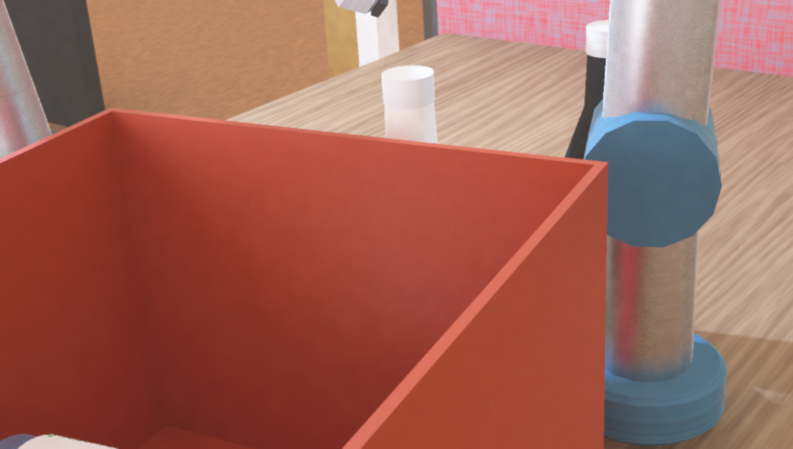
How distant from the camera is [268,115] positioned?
1.344 meters

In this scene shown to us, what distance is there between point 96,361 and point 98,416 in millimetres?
35

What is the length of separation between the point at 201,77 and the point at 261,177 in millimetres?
3280

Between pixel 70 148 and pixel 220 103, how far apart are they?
9.644 ft

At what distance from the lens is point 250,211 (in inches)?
24.93

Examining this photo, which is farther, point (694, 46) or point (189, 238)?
point (189, 238)

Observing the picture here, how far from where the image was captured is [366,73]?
4.872 feet

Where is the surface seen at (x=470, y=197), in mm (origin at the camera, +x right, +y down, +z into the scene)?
(37, -13, 564)

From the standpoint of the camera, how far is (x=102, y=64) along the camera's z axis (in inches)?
159.48

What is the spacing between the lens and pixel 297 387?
0.670 metres

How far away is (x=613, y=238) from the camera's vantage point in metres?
0.666

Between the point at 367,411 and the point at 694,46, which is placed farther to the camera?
the point at 367,411

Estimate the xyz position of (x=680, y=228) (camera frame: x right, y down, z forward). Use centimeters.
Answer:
(16.1, 0.2, 63.4)

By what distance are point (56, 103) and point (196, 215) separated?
2897mm

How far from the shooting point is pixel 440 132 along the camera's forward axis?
4.101 feet

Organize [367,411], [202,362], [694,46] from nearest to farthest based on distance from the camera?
1. [694,46]
2. [367,411]
3. [202,362]

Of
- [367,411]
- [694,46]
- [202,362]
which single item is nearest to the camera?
[694,46]

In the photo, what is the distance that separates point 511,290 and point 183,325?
0.319 m

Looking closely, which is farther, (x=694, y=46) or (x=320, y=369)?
(x=320, y=369)

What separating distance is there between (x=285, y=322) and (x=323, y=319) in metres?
0.027

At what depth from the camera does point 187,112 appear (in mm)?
3452

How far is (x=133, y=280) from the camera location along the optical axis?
0.689m

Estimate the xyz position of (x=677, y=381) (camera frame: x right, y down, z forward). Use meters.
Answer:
(0.174, 0.097, 0.692)
